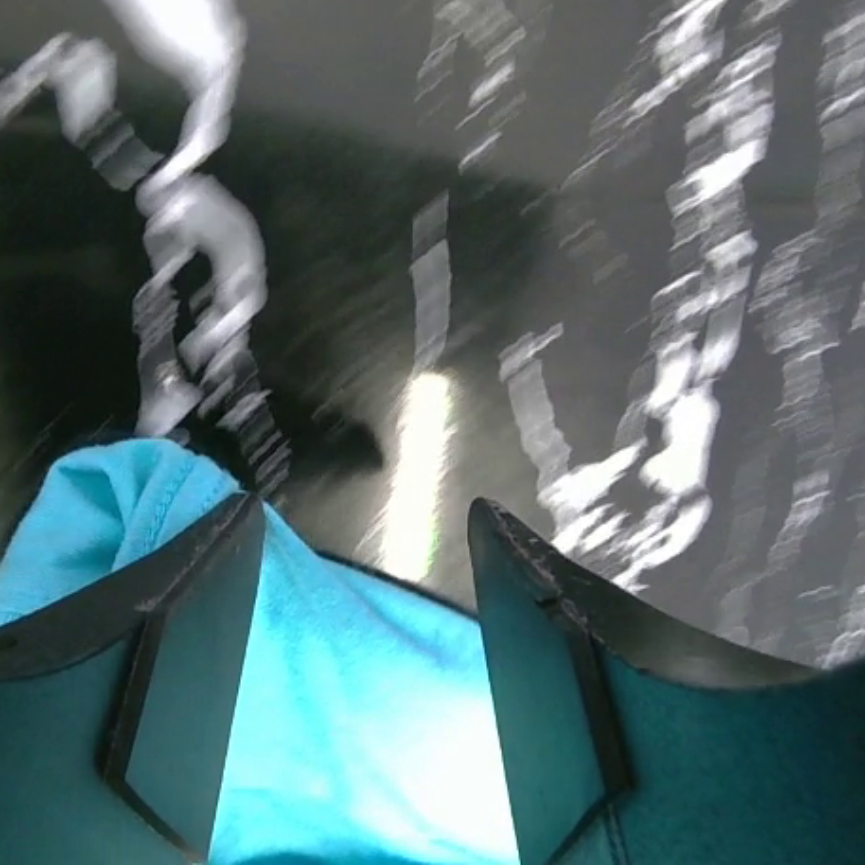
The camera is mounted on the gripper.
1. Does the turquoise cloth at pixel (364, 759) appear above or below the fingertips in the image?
below
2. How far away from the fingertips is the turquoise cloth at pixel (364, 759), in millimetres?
67 millimetres
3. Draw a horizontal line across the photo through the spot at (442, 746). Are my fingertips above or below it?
above
